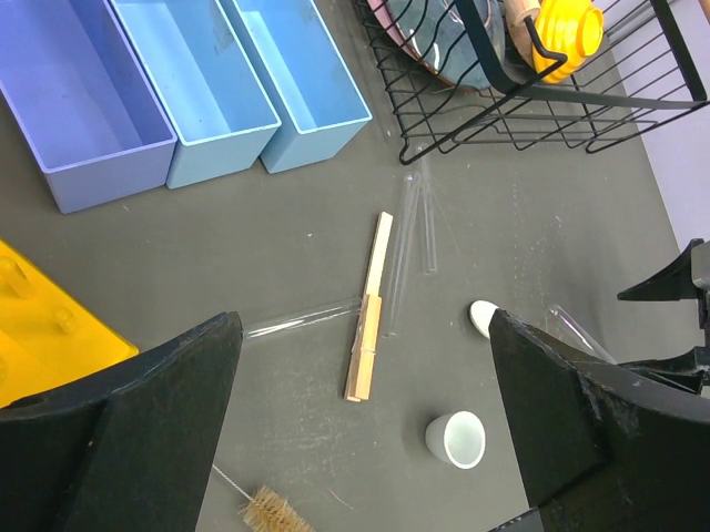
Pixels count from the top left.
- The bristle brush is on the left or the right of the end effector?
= left
